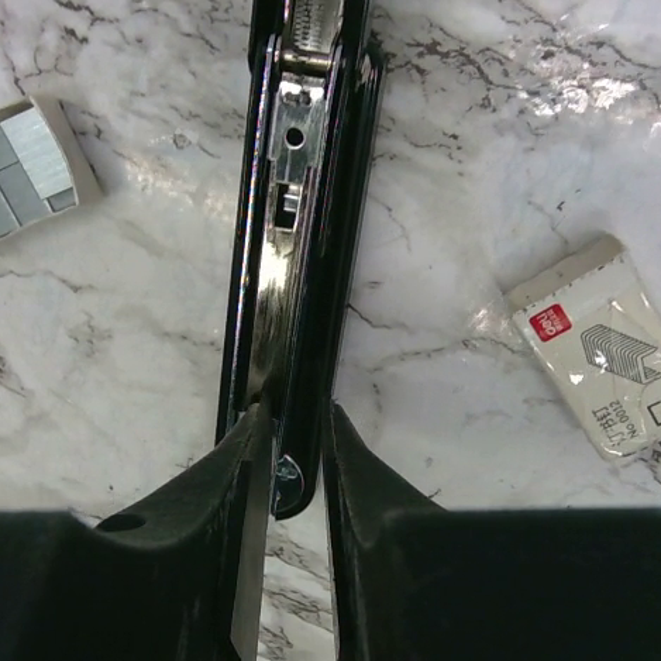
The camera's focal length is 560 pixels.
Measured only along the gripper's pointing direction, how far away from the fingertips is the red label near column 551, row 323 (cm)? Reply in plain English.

The fingertips would come level with the red label near column 551, row 323 after a forward move of 1.3 centimeters.

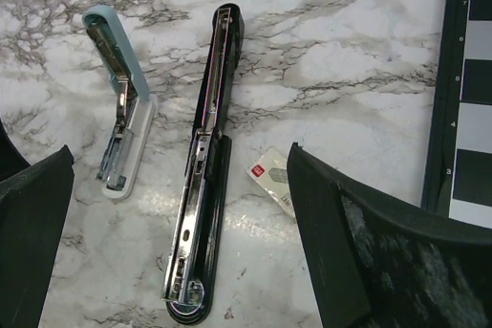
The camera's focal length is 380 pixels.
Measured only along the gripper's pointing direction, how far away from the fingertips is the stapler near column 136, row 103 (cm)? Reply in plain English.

The fingertips would come level with the stapler near column 136, row 103 after a forward move of 15.9 centimeters.

